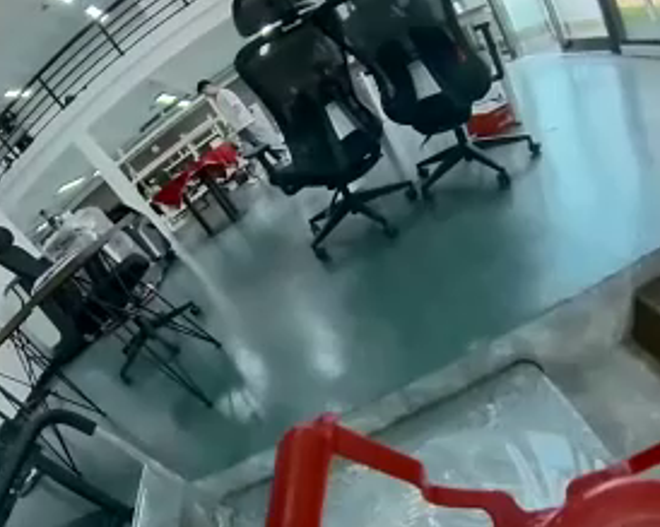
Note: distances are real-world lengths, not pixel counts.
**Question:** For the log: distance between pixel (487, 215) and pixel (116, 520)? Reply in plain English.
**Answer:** That's roughly 6.1 ft.

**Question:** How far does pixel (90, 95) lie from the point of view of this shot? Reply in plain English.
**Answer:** Its depth is about 16.5 ft.

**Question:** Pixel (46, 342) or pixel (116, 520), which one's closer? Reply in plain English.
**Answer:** Closer: pixel (116, 520)

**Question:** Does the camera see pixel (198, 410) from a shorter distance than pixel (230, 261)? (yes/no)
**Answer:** Yes.

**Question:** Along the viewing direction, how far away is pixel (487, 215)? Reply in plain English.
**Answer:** Close to 5.0 ft.

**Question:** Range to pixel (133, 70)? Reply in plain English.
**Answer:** About 16.9 ft.

